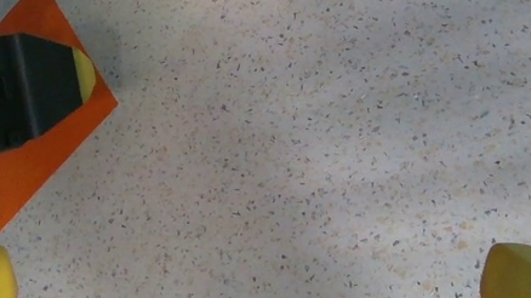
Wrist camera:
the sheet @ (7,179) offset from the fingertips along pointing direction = 24.9 cm.
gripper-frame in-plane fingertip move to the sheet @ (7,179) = 19.4 cm left and 16.4 cm down.
